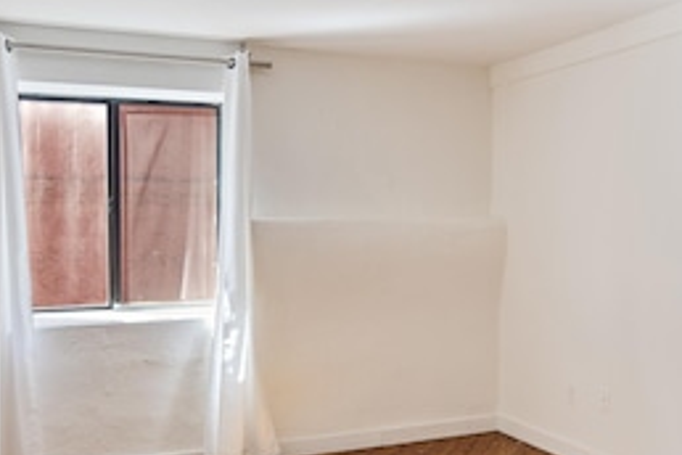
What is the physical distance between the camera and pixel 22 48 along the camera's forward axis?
163 inches

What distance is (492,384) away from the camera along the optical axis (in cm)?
503

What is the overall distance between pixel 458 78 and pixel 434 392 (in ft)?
6.48

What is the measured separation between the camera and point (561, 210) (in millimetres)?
4446

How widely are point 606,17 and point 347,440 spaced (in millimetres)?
2718

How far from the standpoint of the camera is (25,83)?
423 cm

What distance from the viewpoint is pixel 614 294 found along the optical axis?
4031 mm

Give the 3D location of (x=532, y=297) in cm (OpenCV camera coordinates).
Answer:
(117, 43, 471)

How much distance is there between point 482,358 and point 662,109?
1991 mm

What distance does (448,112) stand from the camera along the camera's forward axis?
197 inches

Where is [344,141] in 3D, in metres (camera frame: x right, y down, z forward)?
(0.04, -0.49, 4.73)

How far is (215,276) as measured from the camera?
4.57m

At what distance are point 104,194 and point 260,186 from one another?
838 millimetres

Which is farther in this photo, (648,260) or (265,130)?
(265,130)

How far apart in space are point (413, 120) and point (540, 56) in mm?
839

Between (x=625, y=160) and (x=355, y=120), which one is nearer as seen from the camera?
(x=625, y=160)

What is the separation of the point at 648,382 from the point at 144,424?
103 inches

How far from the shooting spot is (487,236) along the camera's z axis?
16.3ft

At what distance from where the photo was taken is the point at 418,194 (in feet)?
16.1

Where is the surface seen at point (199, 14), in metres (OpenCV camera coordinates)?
(-0.65, -1.00, 3.91)
